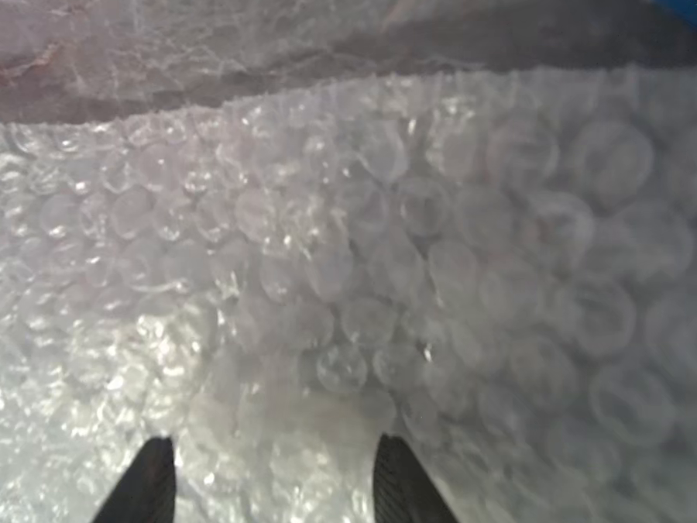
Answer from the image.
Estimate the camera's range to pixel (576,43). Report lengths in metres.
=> Around 0.084 m.
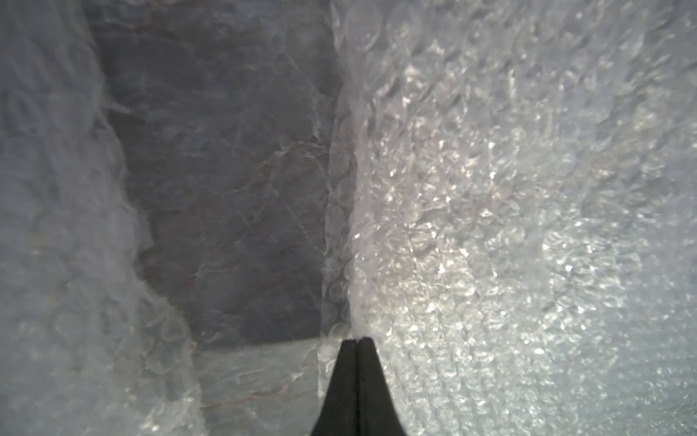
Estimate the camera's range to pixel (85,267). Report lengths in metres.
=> Around 0.078 m.
